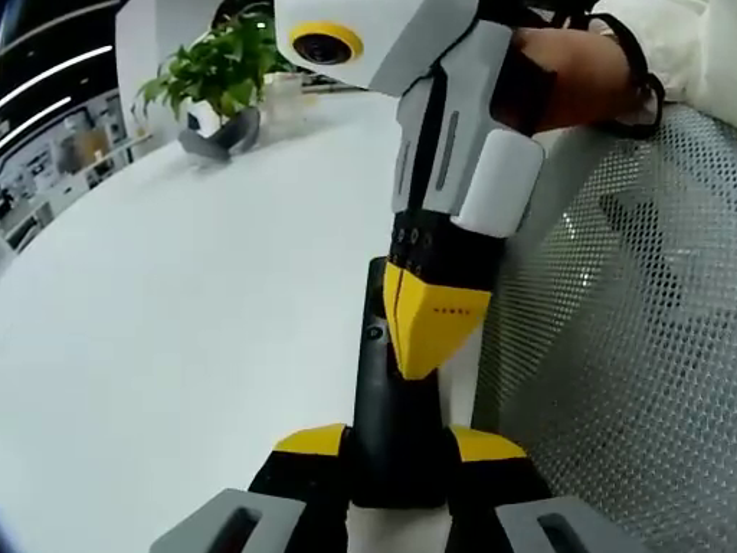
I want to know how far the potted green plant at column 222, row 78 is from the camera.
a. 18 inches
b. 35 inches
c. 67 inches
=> a. 18 inches
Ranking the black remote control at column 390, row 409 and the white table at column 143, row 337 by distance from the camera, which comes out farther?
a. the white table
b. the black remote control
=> a. the white table
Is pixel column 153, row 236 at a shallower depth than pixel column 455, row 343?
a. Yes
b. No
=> b. No
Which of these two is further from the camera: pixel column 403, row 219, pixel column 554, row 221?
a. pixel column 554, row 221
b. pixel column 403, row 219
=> a. pixel column 554, row 221
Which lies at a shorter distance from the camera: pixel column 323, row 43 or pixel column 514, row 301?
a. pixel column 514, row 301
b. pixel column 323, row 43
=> b. pixel column 323, row 43
